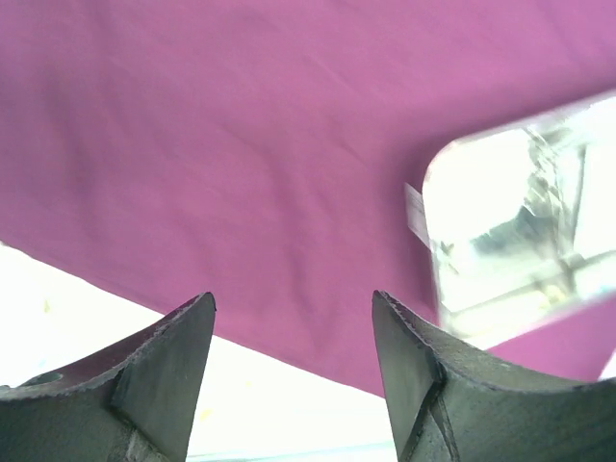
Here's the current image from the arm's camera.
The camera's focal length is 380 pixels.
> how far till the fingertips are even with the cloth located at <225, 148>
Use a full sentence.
The cloth located at <225, 148> lies ahead of the gripper tips, along the gripper axis, by 0.113 metres.
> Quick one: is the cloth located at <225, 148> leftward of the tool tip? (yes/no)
Yes
